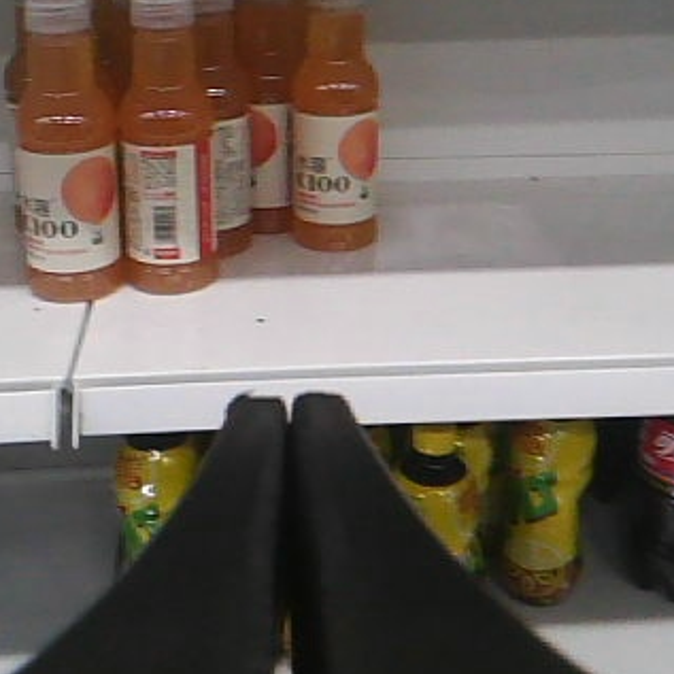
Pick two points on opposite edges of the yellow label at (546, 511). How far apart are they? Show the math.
True span ≈ 5.3 cm
Edges: (510, 509), (578, 513)
Span in pixels = √((578 − 510)² + (513 − 509)²) = 68 px
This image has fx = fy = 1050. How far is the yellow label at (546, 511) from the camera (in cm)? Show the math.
Depth = focal length × true span / span in pixels = 1050 × 5.3 / 68 = 81.8 cm
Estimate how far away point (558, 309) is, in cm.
68.1
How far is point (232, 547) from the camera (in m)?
0.084
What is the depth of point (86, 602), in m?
0.863
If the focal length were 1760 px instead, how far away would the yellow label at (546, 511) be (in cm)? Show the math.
Depth = focal length × true span / span in pixels = 1760 × 5.3 / 68 = 137.2 cm
